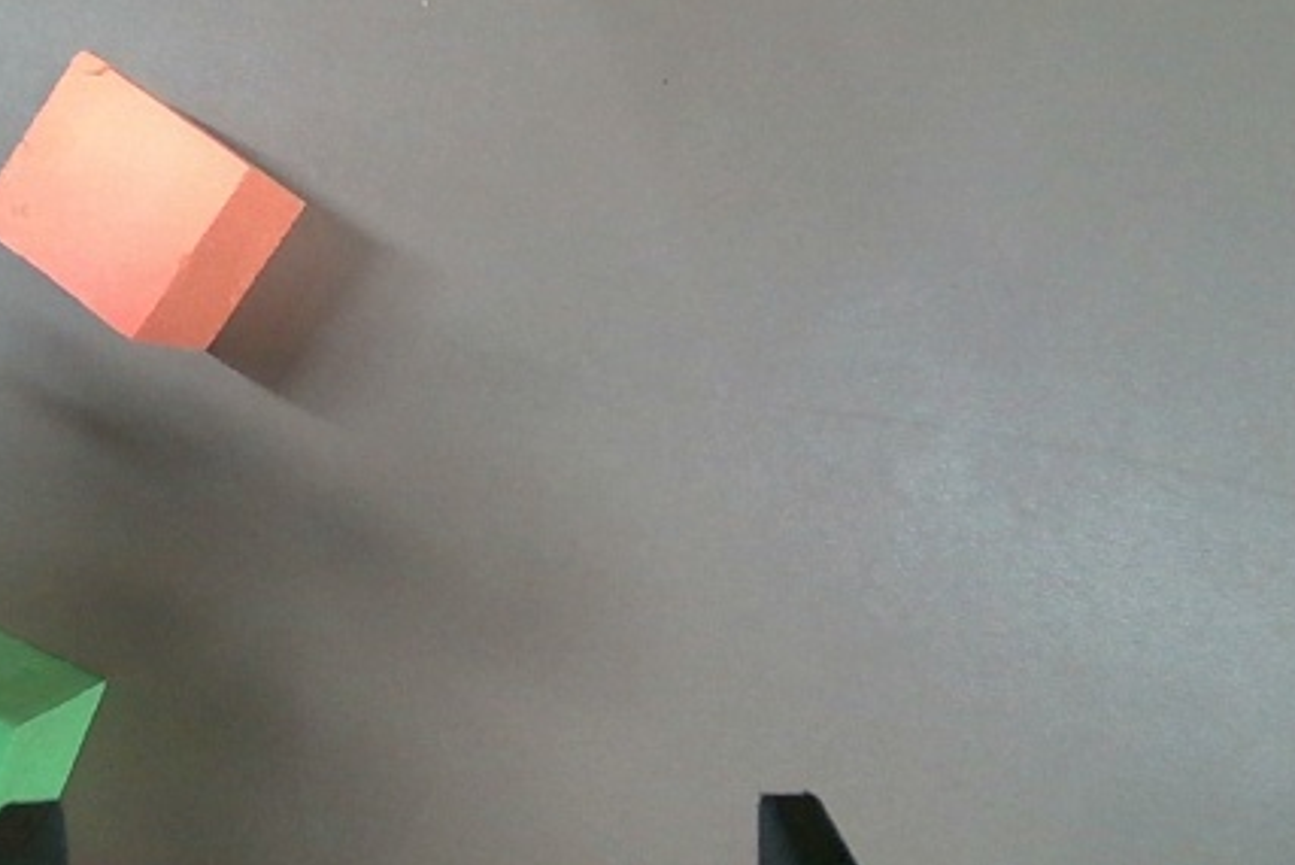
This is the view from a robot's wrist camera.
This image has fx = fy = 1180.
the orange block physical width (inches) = 3.1
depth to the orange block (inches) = 12.8
